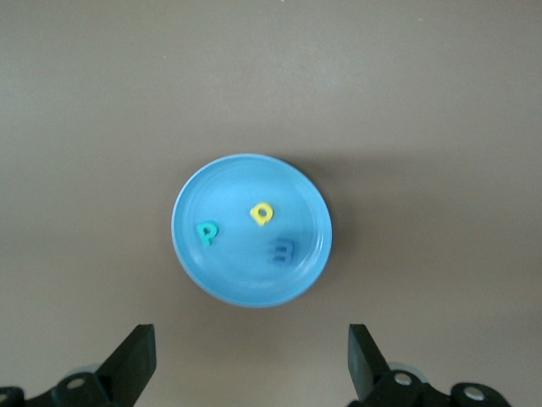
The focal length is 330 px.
Give the pixel coordinates of the blue plate. Answer in JSON. -> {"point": [220, 280]}
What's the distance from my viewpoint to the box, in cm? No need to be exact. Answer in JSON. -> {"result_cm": null}
how far is the spot at pixel (x=296, y=170) from the spot at pixel (x=486, y=303) in real life
In cm, please. No need to be exact. Answer in JSON. -> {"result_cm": 31}
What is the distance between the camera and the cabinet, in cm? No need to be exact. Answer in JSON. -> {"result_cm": null}
From the viewpoint of this shot, is the spot at pixel (x=116, y=118) under 30 cm away? Answer in JSON. -> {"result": false}
